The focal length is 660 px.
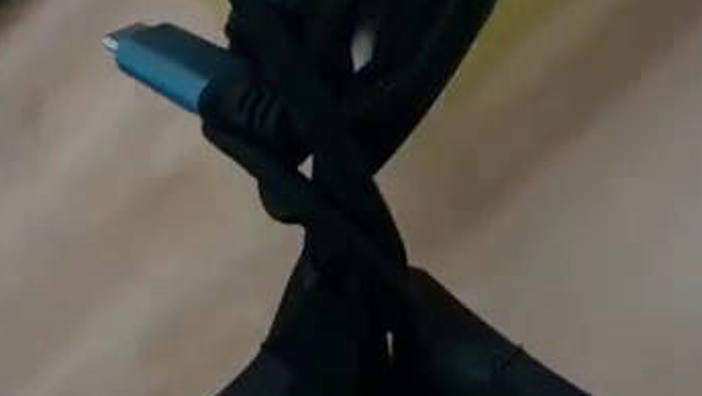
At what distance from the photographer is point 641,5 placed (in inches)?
11.16

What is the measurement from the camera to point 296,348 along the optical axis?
7.6cm

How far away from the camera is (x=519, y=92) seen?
29.1 centimetres

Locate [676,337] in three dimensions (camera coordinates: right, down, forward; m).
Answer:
(0.127, 0.055, 0.264)

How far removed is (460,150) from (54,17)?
0.240 metres

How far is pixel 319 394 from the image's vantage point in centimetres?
6.6

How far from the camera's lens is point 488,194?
0.947ft

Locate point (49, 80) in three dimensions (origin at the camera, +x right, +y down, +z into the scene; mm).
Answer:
(-167, -65, 357)

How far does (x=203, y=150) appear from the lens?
32.6 centimetres

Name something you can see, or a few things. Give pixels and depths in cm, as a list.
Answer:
- blue-grey plug [158, 60]: 13.6 cm

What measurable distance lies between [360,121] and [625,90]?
0.631 feet

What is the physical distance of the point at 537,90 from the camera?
28.9 cm

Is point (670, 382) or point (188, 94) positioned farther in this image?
point (670, 382)

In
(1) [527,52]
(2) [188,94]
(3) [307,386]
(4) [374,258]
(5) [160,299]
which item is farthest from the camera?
(5) [160,299]

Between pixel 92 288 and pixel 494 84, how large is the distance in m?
0.221

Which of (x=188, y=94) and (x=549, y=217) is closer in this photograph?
(x=188, y=94)

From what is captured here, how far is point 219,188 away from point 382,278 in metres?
0.232

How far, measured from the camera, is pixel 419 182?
0.974ft
